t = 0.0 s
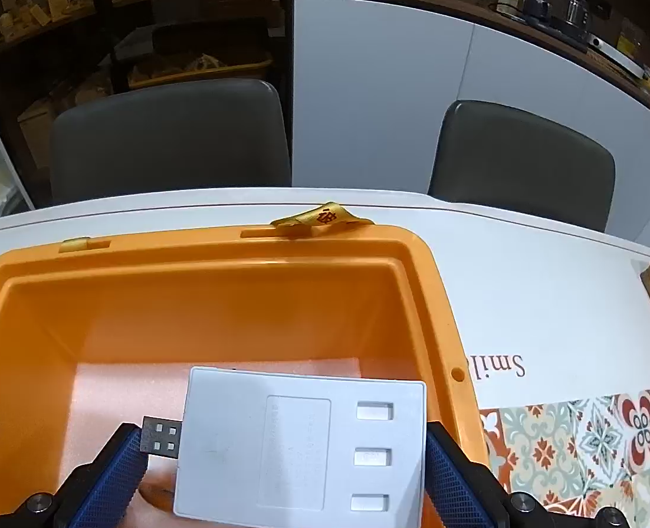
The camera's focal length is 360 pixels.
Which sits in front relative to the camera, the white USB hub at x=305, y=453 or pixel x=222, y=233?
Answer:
white USB hub at x=305, y=453
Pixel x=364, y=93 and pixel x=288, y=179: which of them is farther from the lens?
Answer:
pixel x=364, y=93
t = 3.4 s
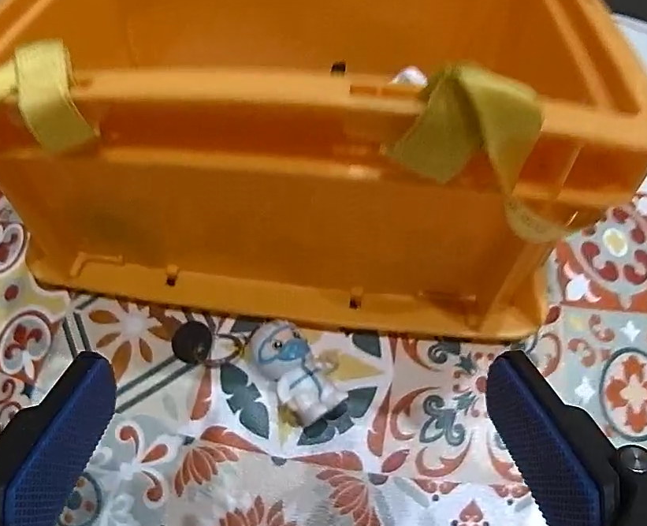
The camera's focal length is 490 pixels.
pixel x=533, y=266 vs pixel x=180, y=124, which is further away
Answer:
pixel x=533, y=266
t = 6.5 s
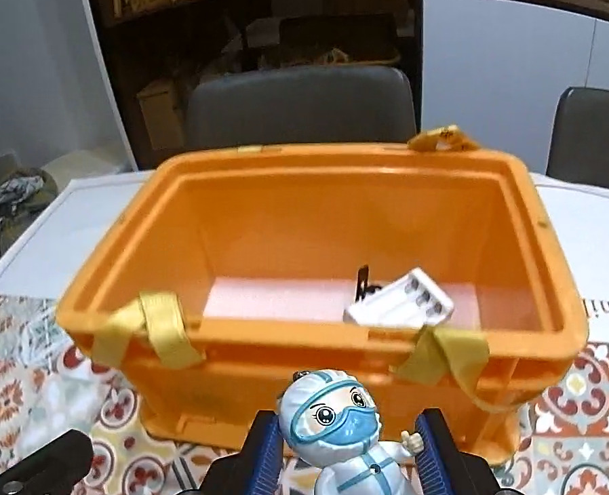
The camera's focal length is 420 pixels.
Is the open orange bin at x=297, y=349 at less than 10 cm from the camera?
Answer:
no
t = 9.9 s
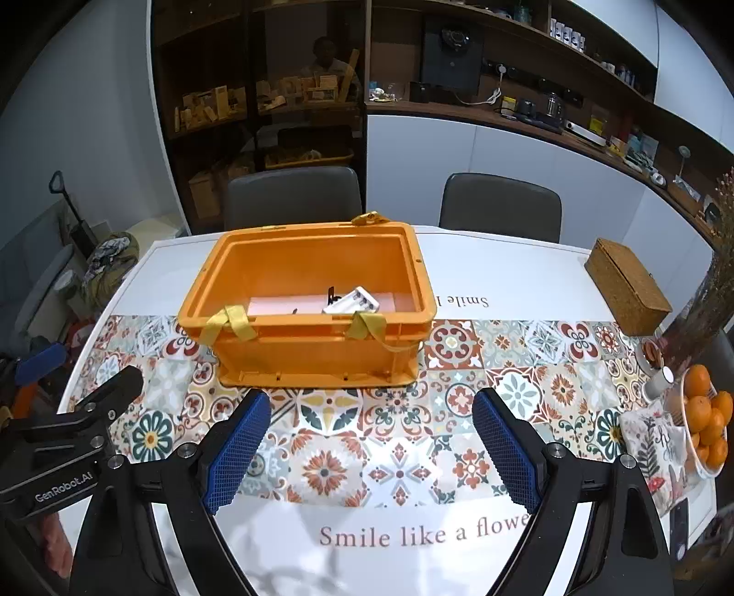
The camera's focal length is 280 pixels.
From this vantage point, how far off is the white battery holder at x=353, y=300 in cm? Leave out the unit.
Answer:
43.0
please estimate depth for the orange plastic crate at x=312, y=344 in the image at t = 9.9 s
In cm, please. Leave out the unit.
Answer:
31.4
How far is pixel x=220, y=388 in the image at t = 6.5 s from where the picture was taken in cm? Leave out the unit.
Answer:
24.6
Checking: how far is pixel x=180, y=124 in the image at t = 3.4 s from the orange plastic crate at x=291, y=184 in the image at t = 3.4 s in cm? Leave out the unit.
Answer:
4.3
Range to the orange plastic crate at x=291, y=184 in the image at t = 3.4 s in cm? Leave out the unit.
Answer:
16.5
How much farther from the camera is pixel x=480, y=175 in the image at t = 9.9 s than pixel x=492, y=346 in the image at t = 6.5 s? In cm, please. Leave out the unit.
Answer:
46.4
